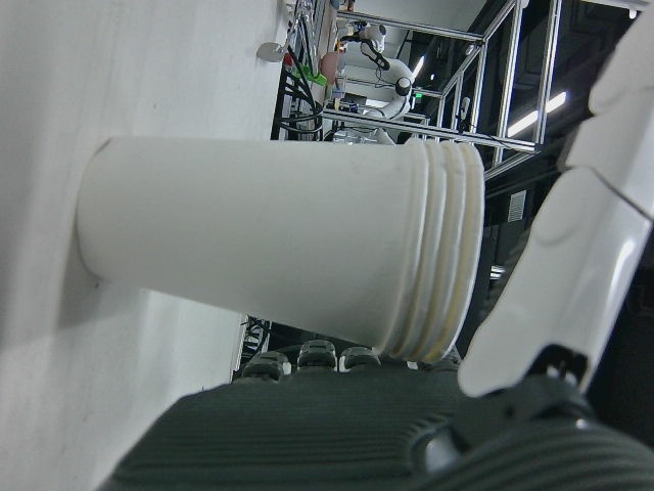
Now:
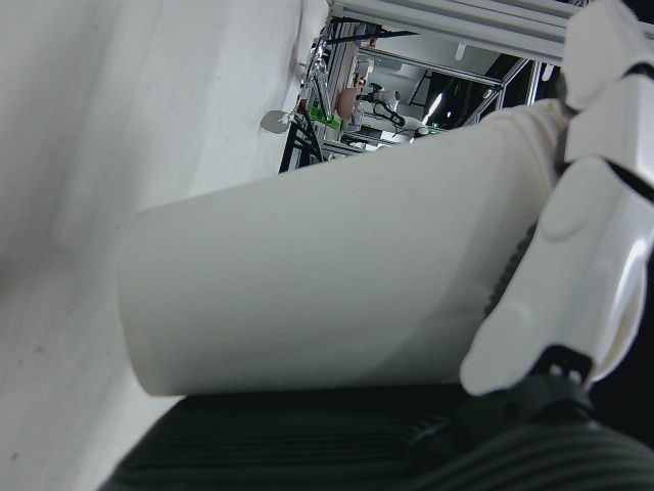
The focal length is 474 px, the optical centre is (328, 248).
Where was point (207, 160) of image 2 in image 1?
[216, 73]
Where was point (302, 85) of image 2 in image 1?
[289, 29]
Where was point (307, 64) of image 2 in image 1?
[293, 5]
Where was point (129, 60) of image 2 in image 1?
out of view
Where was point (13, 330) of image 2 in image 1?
[88, 169]
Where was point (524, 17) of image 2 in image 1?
out of view
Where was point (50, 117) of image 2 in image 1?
out of view
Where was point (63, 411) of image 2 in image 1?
hidden
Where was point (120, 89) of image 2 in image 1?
out of view
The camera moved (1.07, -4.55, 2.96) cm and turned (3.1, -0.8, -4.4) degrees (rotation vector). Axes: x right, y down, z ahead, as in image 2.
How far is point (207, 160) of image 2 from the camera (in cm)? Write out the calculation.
Match in image 1: (216, 73)
Lens distortion: small
Corrected for the turn = (216, 73) rotated by (-3.1, 0.8, 4.4) degrees = (237, 94)
Shift in y = 94 - 160 = -66 px
Pixels from centre = 94 - 248 = -154 px
Depth = (focal length * move down - pixels from centre * move ahead) / shift = (474 * (-4.55) - (-154) * 2.96) / (-66) = (-2156.7 - (-455.84)) / (-66) = -1700.86 / (-66) = 25.8 cm
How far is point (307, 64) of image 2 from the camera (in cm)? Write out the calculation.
Match in image 1: (293, 5)
Lens distortion: small
Corrected for the turn = (293, 5) rotated by (-3.1, 0.8, 4.4) degrees = (318, 35)
Shift in y = 35 - 64 = -29 px
Pixels from centre = 35 - 248 = -213 px
Depth = (focal length * move down - pixels from centre * move ahead) / shift = (474 * (-4.55) - (-213) * 2.96) / (-29) = (-2156.7 - (-630.48)) / (-29) = -1526.22 / (-29) = 52.6 cm
